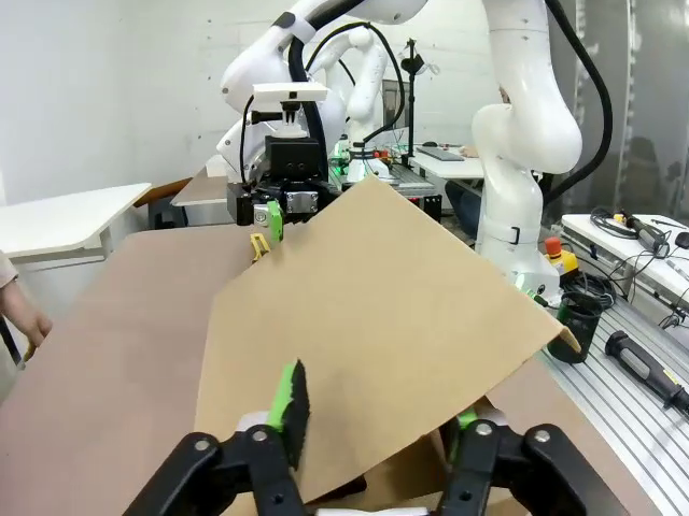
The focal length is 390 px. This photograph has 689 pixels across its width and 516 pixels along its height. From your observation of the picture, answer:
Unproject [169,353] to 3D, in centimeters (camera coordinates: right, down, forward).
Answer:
(-19.6, 9.9, 39.6)

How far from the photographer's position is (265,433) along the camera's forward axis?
101 mm

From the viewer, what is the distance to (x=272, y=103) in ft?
1.260

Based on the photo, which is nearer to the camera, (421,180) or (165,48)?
(421,180)

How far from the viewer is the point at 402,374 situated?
15.1cm

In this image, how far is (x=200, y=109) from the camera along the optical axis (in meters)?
2.708

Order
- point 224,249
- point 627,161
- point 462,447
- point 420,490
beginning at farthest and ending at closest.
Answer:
1. point 627,161
2. point 224,249
3. point 420,490
4. point 462,447

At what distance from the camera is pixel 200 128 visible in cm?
276.6

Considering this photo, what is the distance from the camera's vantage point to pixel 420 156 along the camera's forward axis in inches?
86.66

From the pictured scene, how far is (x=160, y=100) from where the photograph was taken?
2.573 meters

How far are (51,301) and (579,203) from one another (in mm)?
3745

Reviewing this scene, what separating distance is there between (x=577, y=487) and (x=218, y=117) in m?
3.134

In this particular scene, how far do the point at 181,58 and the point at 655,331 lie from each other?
10.392ft

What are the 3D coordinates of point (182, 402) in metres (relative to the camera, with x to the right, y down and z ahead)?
(-0.153, 0.130, 0.329)

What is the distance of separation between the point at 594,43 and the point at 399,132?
1849 millimetres

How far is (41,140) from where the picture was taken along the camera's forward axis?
1.517 meters

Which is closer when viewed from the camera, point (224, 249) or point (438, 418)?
point (438, 418)

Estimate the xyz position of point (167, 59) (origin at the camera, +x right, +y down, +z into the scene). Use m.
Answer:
(-1.353, -1.554, 2.463)

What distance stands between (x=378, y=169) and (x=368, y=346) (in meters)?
1.678

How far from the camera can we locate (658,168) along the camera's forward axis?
81.21 inches

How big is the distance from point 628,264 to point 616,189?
2.315 metres

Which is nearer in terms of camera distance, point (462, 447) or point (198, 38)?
point (462, 447)

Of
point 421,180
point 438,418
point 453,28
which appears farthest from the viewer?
point 453,28
